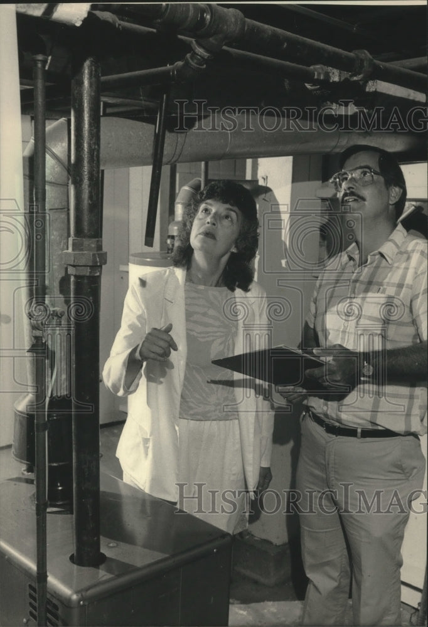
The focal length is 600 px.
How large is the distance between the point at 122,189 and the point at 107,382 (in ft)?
2.53

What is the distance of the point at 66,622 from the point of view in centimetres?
130

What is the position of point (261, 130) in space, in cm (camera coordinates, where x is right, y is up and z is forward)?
(16, 64, 207)

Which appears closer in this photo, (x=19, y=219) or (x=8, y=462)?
(x=19, y=219)

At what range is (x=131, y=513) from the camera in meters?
1.62

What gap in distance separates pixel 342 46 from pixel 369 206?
0.58 metres

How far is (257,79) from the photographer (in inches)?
80.8

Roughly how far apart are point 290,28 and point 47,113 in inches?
37.0

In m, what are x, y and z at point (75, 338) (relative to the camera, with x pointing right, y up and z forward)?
(-0.31, -0.05, 1.31)

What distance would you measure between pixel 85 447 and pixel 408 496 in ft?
3.42

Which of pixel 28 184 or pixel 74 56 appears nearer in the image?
pixel 74 56

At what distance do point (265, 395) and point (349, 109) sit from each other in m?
0.98

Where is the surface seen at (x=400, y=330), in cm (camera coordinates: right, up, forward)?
(54, -5, 173)

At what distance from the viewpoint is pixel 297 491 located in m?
2.14

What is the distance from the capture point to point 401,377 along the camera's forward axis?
1723 millimetres

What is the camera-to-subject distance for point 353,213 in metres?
2.03

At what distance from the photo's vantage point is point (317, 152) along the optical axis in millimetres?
2262

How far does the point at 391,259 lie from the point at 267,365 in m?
0.49

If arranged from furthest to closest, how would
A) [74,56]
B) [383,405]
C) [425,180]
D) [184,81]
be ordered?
[425,180] → [383,405] → [184,81] → [74,56]

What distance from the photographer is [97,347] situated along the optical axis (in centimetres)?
133

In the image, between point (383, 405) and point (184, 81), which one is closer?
point (184, 81)

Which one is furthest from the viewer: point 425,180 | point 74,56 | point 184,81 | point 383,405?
point 425,180

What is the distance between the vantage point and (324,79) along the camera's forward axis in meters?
1.61
